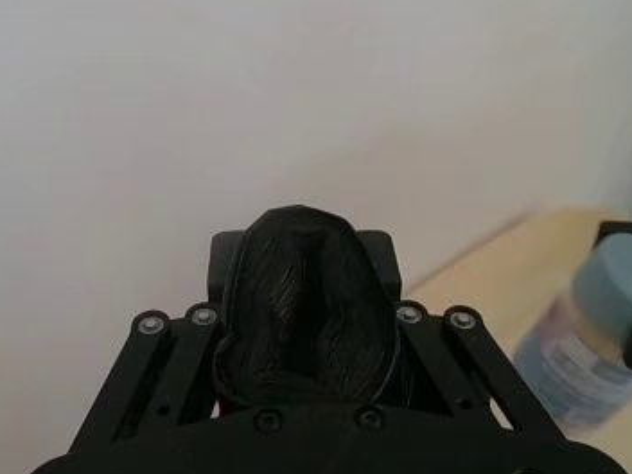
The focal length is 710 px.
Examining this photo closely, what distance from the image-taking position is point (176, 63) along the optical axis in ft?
1.083

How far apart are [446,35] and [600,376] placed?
287 mm

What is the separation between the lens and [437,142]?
0.536 m

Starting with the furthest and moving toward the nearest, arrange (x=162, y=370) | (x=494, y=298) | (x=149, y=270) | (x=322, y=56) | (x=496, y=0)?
(x=494, y=298) > (x=496, y=0) > (x=322, y=56) > (x=149, y=270) > (x=162, y=370)

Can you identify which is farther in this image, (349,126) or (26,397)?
(349,126)

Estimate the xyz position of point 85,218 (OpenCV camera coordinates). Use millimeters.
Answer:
(-106, -9, 319)

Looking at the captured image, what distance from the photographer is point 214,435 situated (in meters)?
0.113

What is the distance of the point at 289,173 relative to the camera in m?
0.422

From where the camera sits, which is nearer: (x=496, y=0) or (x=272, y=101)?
(x=272, y=101)

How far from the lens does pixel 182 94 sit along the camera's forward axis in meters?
0.339

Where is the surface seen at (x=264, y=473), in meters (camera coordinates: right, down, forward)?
(-0.008, 0.035, 0.107)

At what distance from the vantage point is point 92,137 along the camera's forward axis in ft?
1.009

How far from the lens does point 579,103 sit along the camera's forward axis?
708 millimetres

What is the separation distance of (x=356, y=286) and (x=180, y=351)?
41 mm

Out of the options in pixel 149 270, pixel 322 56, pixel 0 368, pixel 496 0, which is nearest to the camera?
pixel 0 368

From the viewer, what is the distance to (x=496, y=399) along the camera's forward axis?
0.463 feet

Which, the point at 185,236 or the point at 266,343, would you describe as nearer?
the point at 266,343

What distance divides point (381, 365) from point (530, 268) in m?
0.571

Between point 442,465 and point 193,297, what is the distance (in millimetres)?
298

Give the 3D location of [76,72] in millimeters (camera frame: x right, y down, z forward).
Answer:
(-101, -69, 290)

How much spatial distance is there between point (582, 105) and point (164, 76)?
0.520m

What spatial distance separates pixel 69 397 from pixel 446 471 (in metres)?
0.283

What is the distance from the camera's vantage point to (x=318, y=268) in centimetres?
16.0
